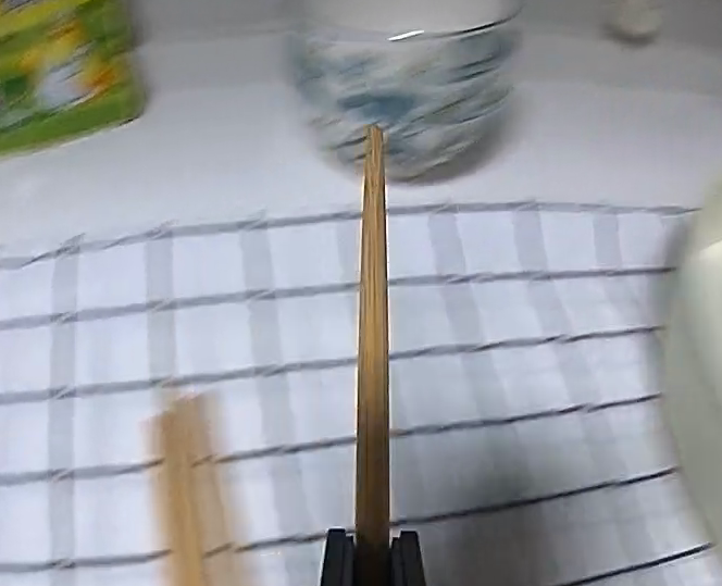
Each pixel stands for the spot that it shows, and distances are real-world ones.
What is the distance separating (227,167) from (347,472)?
205mm

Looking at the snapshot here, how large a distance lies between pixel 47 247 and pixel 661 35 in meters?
0.470

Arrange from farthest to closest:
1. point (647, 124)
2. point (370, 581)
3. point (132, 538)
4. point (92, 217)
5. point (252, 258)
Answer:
point (647, 124)
point (92, 217)
point (252, 258)
point (132, 538)
point (370, 581)

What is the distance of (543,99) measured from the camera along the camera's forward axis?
1.540 feet

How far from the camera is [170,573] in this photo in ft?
0.759

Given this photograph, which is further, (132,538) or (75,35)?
(75,35)

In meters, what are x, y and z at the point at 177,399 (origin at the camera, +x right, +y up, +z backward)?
(-0.080, -0.045, -0.280)

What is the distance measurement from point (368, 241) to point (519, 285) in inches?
7.53

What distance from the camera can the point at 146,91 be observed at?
0.423m

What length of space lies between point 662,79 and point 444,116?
11.27 inches

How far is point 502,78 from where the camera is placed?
13.40 inches

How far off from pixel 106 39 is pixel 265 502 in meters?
0.294

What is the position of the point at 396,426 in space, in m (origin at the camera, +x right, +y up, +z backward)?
(0.015, -0.057, -0.282)

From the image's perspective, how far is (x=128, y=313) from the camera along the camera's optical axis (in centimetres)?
30.1

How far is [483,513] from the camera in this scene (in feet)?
0.850

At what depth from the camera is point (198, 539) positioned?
0.785ft

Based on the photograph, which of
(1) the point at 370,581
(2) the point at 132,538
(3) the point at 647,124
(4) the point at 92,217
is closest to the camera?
(1) the point at 370,581

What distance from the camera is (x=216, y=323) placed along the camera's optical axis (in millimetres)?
305

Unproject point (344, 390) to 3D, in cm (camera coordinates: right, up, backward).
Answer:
(-0.7, -4.3, -29.1)

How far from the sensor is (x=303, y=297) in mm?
317

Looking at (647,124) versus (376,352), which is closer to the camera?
(376,352)

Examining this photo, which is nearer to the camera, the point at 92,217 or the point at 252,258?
the point at 252,258

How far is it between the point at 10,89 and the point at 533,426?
0.358 m
